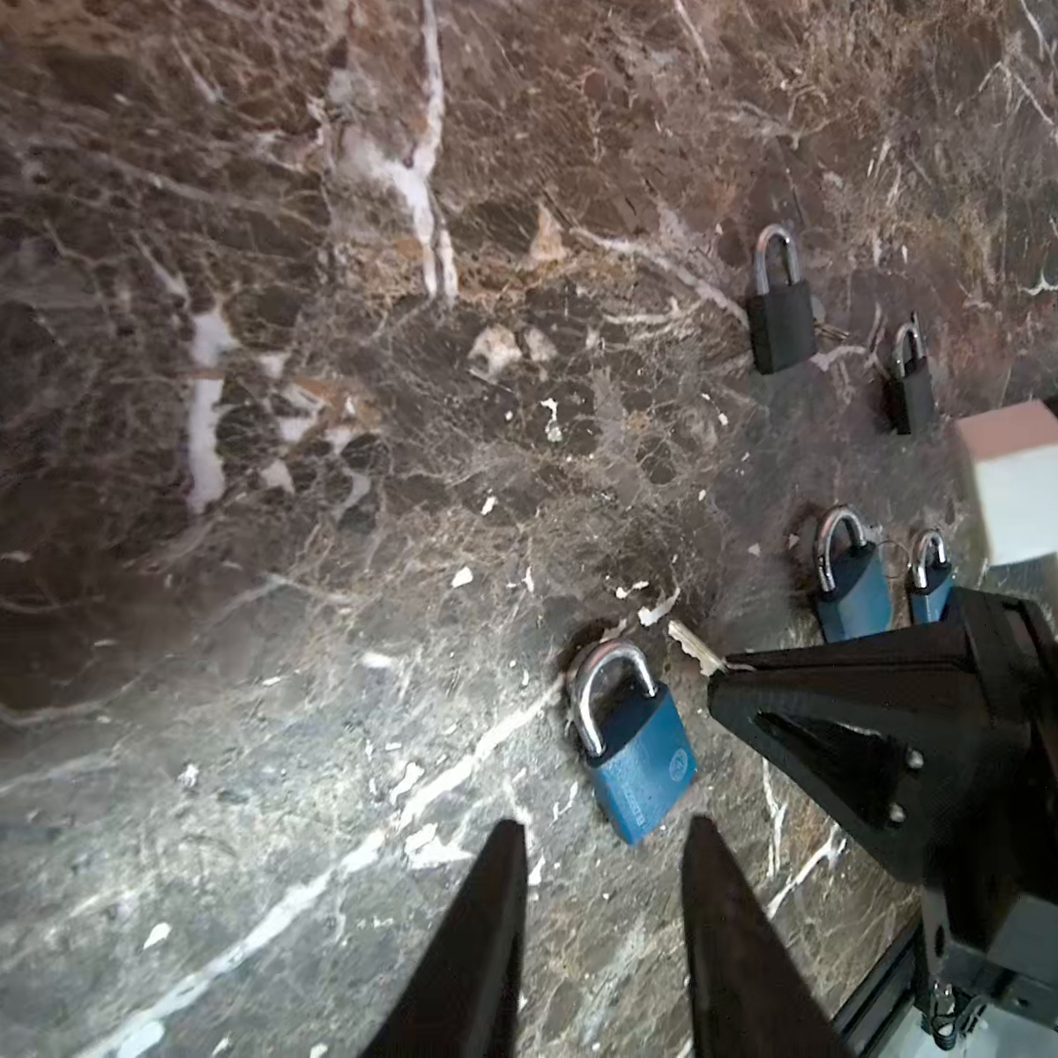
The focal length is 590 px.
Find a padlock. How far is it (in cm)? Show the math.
Pixel: (640, 758)
Edges: (597, 643), (660, 820)
Size in the image = √((660 − 597)² + (820 − 643)²) = 188 px
True size ≈ 6.3 cm
Distance = focal length × true size ÷ size in the image = 590 × 6.3 ÷ 188 = 19.8 cm
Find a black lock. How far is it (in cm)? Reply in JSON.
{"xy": [910, 368], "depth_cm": 31.3}
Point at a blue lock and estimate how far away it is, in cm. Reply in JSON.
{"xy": [857, 611], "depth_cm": 27.6}
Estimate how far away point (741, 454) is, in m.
0.24
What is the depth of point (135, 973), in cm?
12.3
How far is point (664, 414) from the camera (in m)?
0.21
